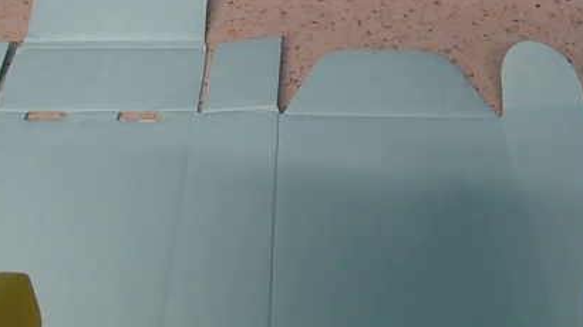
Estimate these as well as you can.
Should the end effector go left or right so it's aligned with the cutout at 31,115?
left
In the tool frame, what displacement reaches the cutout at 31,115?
left by 13.2 cm; down by 5.4 cm; forward by 16.4 cm
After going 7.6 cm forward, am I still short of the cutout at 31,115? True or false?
true
